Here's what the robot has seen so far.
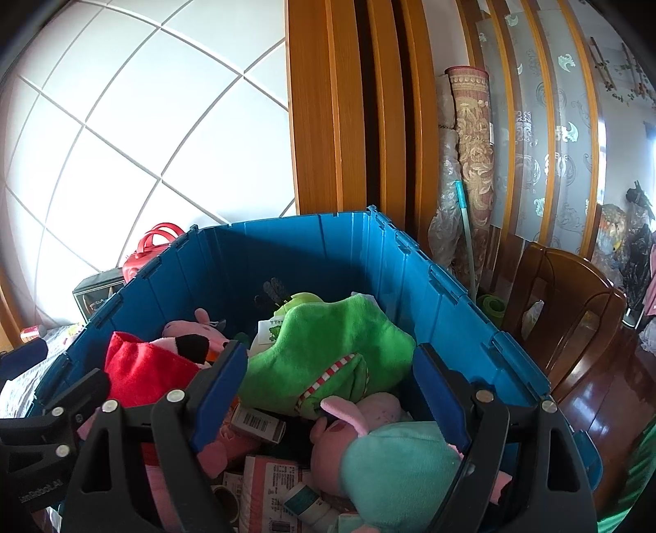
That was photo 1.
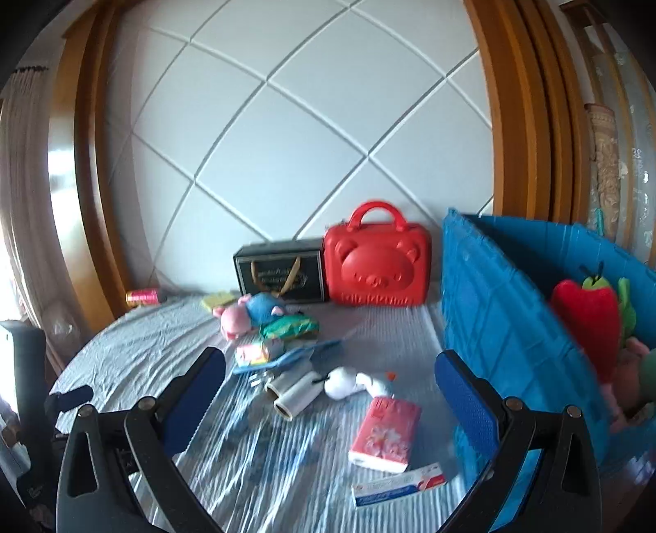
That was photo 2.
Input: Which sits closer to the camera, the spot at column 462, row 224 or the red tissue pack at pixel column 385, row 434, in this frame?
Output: The red tissue pack at pixel column 385, row 434
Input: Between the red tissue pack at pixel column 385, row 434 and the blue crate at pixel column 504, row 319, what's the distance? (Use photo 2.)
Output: 23.7 cm
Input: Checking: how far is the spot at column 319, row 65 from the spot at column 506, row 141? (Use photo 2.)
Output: 63.5 cm
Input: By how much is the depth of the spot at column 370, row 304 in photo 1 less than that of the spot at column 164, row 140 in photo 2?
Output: 42.7 cm
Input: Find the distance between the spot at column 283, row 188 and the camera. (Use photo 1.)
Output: 78.8 cm
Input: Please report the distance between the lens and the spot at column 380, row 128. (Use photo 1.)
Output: 65.9 cm
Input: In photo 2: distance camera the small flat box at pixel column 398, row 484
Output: 25.6 cm
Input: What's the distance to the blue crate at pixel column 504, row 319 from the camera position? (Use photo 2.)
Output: 18.2 cm
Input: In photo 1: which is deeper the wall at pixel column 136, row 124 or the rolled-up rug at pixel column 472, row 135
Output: The rolled-up rug
